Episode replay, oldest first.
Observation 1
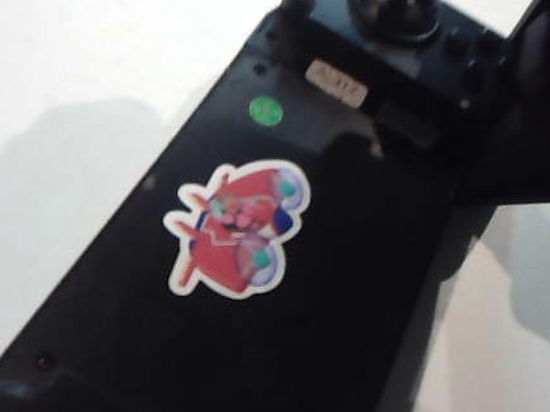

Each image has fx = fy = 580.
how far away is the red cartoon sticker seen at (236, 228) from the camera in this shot 151 mm
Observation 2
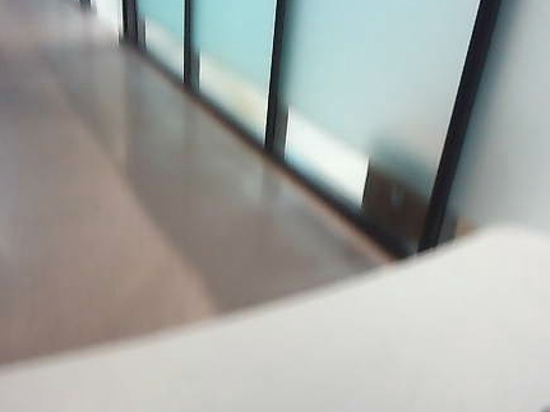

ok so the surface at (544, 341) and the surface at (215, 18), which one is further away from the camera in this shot The surface at (215, 18)
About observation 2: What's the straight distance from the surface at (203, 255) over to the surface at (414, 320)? 1599 mm
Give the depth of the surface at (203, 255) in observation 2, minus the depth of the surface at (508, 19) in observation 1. 1772 mm
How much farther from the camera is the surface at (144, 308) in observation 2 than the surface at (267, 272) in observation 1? 1604 mm
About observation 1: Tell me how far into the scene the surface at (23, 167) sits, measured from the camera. 167 mm
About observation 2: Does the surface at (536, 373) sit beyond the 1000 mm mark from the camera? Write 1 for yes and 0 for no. 0
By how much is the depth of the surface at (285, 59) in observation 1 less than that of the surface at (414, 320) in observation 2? 312 mm
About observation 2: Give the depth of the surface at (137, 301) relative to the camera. 1775 mm
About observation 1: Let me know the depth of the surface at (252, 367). 133 mm
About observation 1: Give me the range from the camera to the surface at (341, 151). 173 mm
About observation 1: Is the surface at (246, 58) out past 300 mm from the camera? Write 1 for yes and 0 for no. 0
